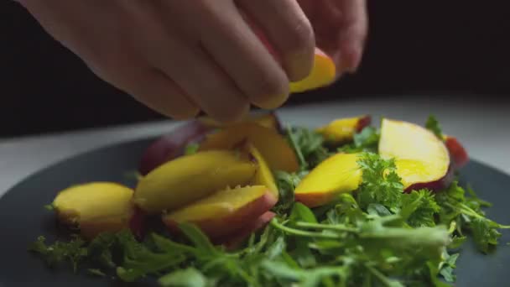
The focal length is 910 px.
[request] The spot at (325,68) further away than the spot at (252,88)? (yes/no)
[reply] yes
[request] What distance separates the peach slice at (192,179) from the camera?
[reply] 0.439 m
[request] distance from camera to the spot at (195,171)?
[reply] 0.445 m
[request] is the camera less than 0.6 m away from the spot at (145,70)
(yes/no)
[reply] yes
